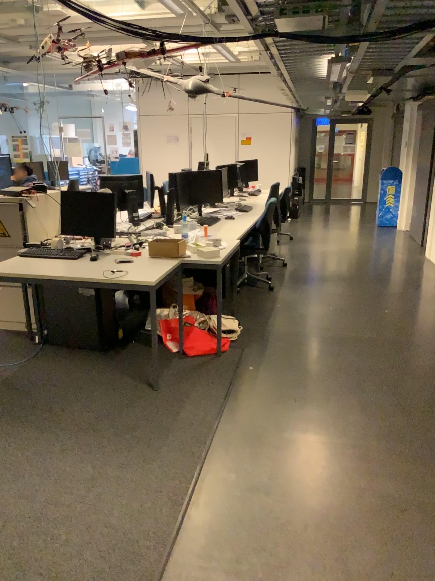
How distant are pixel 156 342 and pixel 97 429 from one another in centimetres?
122

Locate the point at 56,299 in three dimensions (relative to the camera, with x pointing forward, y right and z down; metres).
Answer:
(3.70, -1.22, 0.12)

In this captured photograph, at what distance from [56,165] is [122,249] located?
125 centimetres

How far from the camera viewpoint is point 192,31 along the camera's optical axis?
2992mm

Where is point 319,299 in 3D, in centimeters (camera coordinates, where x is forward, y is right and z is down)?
(487, 104, 16)

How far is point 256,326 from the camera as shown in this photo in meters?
4.18

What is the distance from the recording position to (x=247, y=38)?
294 cm

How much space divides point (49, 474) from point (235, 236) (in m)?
2.62

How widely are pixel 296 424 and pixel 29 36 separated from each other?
3.70 m

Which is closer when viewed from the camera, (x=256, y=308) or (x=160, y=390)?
(x=160, y=390)

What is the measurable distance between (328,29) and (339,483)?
8.14 feet

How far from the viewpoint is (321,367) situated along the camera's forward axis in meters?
3.40

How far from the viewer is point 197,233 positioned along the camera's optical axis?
414cm

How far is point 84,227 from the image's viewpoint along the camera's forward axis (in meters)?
3.77

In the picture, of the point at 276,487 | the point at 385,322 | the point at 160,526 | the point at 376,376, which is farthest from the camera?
the point at 385,322

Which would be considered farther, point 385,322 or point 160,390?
point 385,322

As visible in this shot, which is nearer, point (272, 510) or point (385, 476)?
point (272, 510)

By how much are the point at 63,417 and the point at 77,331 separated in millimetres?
1014

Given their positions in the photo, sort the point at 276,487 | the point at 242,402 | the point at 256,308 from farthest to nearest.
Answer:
the point at 256,308 → the point at 242,402 → the point at 276,487

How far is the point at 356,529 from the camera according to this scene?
77.5 inches

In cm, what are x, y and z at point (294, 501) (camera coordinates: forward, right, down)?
(212, 34, 95)

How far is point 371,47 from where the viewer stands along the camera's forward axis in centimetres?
330

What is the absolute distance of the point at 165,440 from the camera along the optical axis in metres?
2.57
